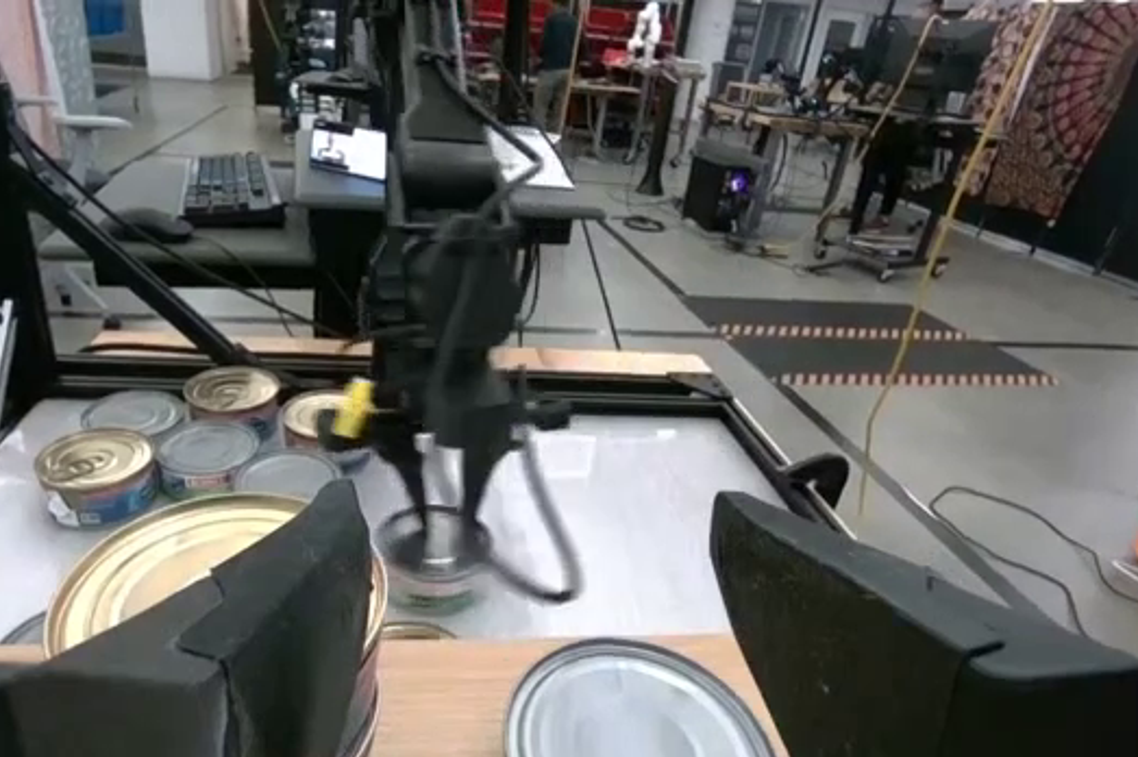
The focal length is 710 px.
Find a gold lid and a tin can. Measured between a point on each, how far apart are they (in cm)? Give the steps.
Gold lid: pixel (162, 553), depth ≈ 20.3 cm
Tin can: pixel (94, 468), depth ≈ 55.0 cm
Difference across the image ≈ 21.2 cm
Depth difference = 55.0 − 20.3 = 34.7 cm
Distance = √(difference across the image² + depth difference²) = √(21.2² + 34.7²) = 40.7 cm
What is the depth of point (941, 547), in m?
2.149
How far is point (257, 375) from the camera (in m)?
0.724
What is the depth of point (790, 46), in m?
5.088
